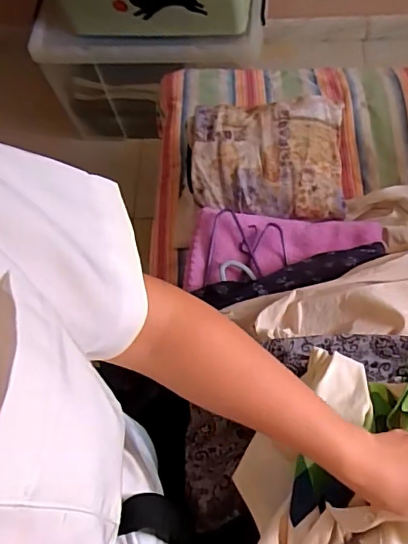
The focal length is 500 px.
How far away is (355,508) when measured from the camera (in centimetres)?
47.8

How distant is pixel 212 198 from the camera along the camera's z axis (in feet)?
3.025

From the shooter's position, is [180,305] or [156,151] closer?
[180,305]

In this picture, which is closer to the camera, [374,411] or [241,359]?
[241,359]

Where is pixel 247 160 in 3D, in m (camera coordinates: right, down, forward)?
(0.082, -0.197, 0.908)

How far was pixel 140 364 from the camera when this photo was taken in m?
0.399

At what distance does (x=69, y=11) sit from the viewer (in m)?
1.445

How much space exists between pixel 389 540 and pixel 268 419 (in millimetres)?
201

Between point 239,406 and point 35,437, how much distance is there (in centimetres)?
20.6

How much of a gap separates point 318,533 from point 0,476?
1.283ft

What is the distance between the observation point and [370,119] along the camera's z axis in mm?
1053

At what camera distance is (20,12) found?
1517mm

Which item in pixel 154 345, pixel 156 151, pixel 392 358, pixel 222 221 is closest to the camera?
pixel 154 345

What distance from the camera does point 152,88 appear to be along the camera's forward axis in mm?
1556

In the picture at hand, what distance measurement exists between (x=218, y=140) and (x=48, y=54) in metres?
0.829

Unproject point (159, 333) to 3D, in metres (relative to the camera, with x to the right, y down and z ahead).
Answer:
(-0.030, 0.045, 0.374)

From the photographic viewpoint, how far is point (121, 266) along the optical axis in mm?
350

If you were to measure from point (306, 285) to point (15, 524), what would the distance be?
1.887ft

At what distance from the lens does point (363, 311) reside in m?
0.694

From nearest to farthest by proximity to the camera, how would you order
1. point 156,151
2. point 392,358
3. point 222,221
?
1. point 392,358
2. point 222,221
3. point 156,151

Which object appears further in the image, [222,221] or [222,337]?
[222,221]

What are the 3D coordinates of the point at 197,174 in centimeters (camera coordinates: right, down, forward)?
(-0.6, -17.2, 92.4)

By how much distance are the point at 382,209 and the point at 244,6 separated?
0.776 metres
